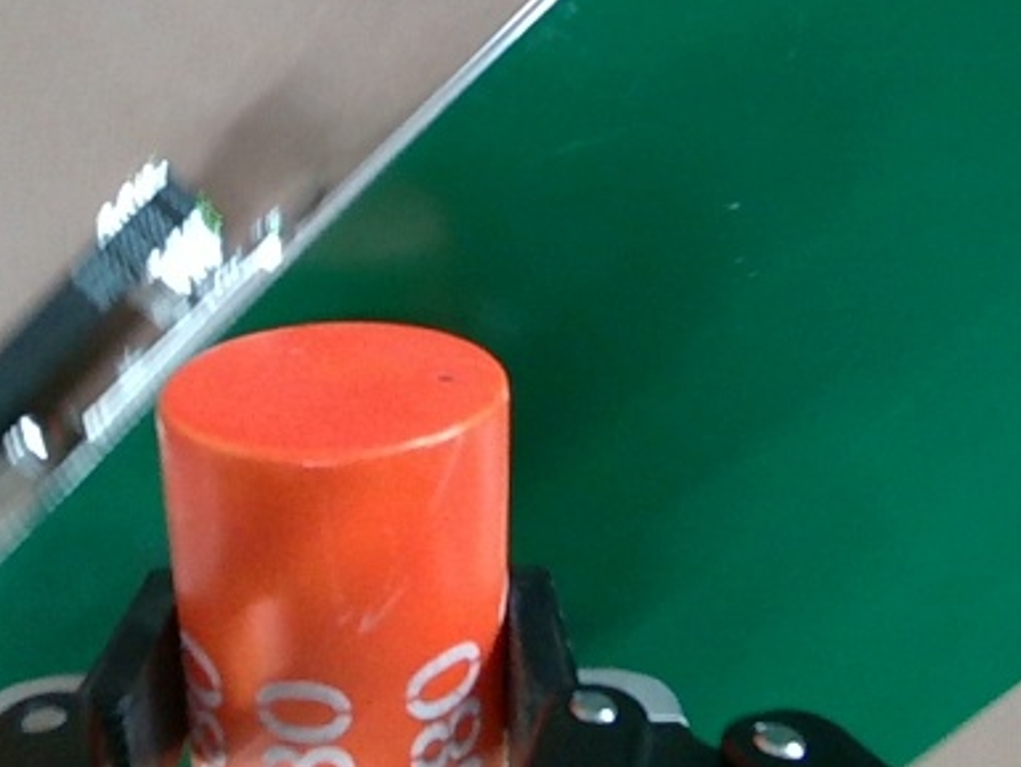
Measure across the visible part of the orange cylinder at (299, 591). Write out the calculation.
Real span ≈ 4.1 cm
Opposite edges: (176, 591), (505, 591)
Span in the image = 505 - 176 = 329 px
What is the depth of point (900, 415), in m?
0.171
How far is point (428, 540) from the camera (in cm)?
11.7
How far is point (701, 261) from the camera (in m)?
0.166
